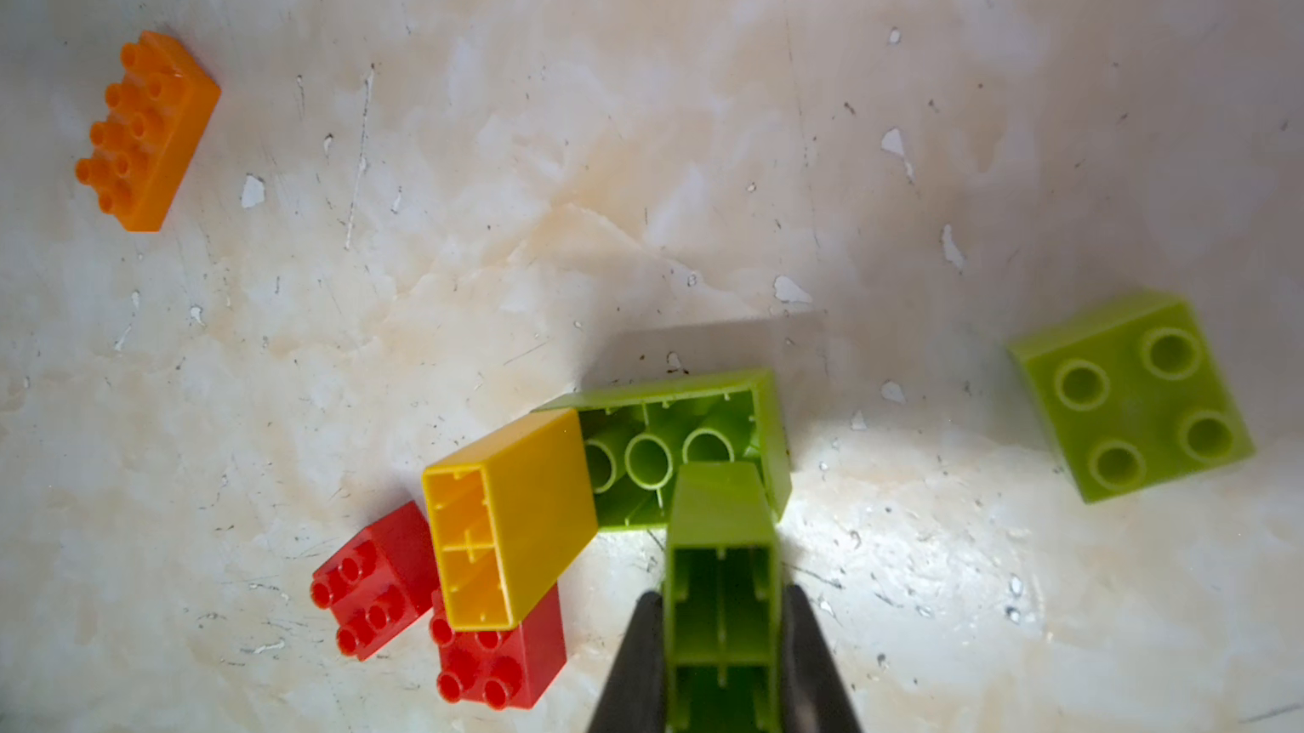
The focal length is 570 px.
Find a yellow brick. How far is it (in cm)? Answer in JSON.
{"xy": [509, 491], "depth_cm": 11.6}
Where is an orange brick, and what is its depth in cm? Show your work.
Position in the image: (164, 97)
Endpoints: (108, 213), (182, 46)
Span in pixels = sqrt((182 - 108)**2 + (213 - 46)**2) = 183 px
Actual span ~ 6.6 cm
Depth = focal length * actual span / span in pixels = 570 * 6.6 / 183 = 20.6 cm
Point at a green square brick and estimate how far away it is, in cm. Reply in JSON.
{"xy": [1122, 377], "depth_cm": 11.5}
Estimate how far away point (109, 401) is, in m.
0.244
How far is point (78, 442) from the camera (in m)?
0.252
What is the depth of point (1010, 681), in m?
0.144
